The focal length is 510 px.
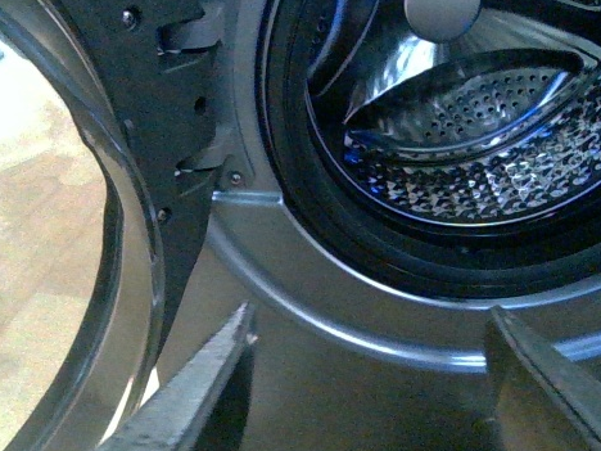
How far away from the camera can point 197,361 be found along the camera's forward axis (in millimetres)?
80

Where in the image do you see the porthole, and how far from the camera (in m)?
(497, 103), 0.808 m

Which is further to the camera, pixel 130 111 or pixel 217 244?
pixel 217 244

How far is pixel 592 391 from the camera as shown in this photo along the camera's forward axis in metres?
0.07

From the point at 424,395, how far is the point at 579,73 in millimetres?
541

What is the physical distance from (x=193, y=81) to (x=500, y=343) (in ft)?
0.87

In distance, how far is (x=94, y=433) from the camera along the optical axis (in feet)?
0.92

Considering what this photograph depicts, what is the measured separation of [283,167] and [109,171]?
0.674 ft

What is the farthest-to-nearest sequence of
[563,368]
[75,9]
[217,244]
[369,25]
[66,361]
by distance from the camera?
1. [369,25]
2. [217,244]
3. [66,361]
4. [75,9]
5. [563,368]

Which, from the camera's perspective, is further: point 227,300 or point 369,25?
point 369,25

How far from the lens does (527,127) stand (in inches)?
30.71

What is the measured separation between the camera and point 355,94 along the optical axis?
81.4 cm

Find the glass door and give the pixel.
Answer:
[21,231]

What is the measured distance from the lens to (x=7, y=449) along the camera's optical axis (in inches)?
11.56

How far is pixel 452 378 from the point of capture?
20.25 inches

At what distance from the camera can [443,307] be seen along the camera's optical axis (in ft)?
1.53

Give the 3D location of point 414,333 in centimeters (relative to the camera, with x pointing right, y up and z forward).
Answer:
(10.8, -10.3, 48.5)

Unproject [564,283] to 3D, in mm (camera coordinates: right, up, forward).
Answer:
(235, -52, 447)

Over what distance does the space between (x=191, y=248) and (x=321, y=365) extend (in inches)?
8.38
